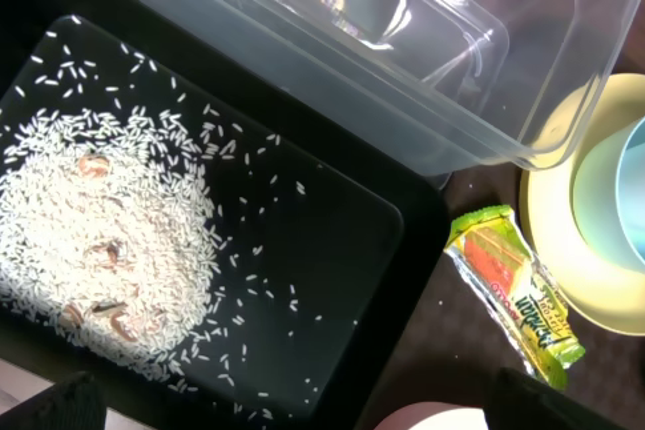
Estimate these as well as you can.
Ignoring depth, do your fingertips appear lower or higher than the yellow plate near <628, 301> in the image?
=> Lower.
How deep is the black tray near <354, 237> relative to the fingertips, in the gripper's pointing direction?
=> 18.3 cm.
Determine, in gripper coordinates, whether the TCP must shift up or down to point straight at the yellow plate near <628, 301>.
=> Down.
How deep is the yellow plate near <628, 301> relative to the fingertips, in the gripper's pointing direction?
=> 19.5 cm.
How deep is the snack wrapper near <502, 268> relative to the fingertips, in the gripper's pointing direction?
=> 18.6 cm.
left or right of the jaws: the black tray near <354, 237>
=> Right.
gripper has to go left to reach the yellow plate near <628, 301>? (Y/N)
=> N.
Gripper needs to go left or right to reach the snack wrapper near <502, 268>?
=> Right.
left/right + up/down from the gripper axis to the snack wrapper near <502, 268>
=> 14.5 cm right and 7.5 cm down.
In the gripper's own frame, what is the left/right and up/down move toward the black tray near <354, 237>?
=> 4.2 cm right and 5.0 cm down.
